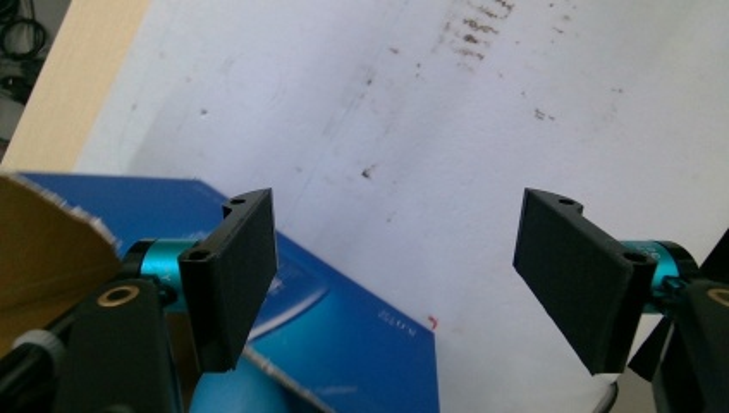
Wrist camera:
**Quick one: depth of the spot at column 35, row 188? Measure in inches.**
7.0

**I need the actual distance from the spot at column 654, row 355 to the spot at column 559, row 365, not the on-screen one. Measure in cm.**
6.9

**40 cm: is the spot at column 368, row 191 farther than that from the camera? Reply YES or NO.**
NO

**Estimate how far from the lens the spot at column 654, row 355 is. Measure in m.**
0.288

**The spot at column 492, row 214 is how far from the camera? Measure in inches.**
11.8

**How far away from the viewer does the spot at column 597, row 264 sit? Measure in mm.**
75

